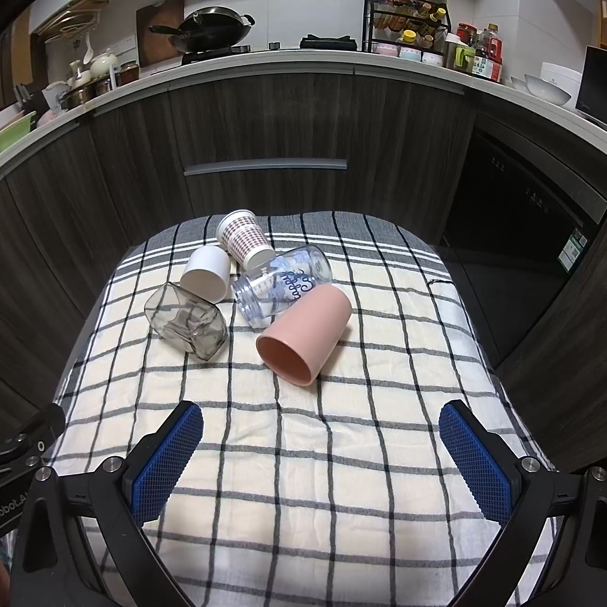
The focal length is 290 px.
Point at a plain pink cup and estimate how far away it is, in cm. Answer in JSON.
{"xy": [299, 342], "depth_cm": 28.1}
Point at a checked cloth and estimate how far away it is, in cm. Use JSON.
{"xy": [330, 491], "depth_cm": 25.1}
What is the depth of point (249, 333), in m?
0.369
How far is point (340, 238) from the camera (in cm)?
50.0
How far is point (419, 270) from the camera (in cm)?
45.4
